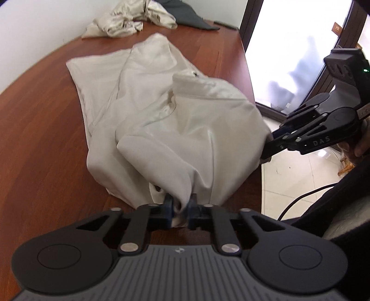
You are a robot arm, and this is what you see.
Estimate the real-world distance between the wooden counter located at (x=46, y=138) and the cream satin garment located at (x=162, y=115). It comes to 19.1 centimetres.
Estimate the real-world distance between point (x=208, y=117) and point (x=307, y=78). It comes to 157.0 centimetres.
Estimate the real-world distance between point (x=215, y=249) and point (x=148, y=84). It comes to 28.0 centimetres.
